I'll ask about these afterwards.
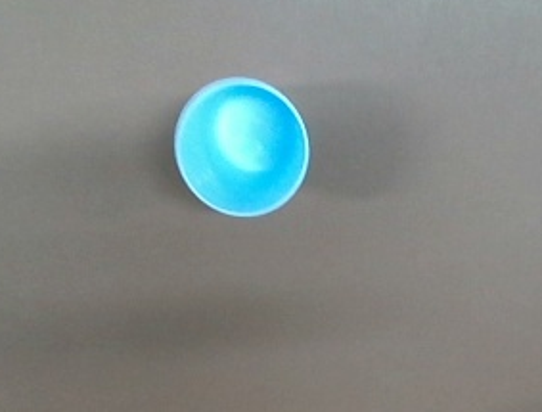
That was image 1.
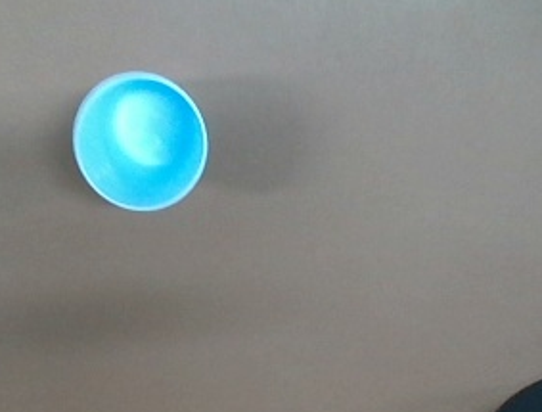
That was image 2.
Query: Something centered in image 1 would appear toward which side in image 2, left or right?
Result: left
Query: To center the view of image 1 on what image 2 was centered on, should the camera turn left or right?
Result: right
